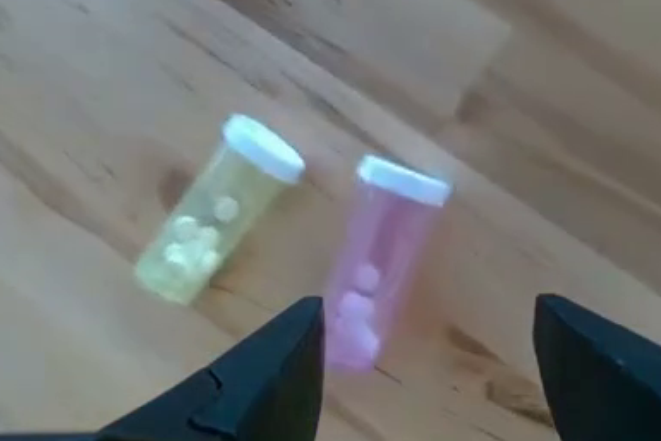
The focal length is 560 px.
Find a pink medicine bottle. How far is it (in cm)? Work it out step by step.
Location: (402, 196)
Opposite edges: (333, 366), (408, 169)
Size in the image = √((408 - 333)² + (366 - 169)²) = 211 px
Physical size ≈ 7.0 cm
Distance = focal length · physical size / size in the image = 560 · 7.0 / 211 = 18.6 cm
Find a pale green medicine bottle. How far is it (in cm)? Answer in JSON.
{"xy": [258, 167], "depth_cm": 17.8}
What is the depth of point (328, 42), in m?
0.186
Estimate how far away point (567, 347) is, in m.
0.090
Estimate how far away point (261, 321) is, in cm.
19.3
